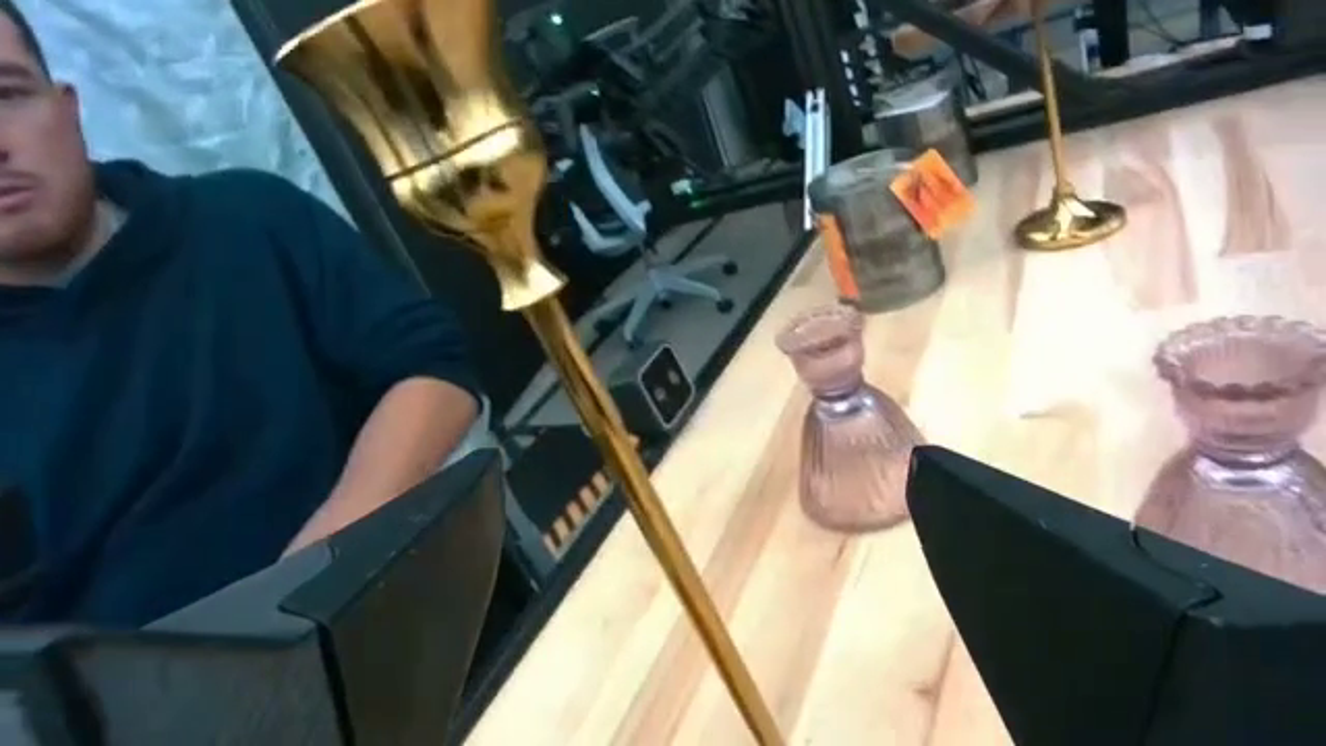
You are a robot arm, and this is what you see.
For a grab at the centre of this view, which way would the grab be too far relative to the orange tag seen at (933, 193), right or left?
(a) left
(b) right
(a) left
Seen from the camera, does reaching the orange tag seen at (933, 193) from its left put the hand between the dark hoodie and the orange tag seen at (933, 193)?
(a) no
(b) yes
(b) yes
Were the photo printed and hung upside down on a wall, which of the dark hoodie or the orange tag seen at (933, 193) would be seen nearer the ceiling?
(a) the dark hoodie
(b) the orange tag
(a) the dark hoodie
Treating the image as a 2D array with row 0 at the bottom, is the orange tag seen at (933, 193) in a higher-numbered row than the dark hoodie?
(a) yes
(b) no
(a) yes
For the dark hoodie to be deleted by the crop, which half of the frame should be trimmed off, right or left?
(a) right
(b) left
(b) left
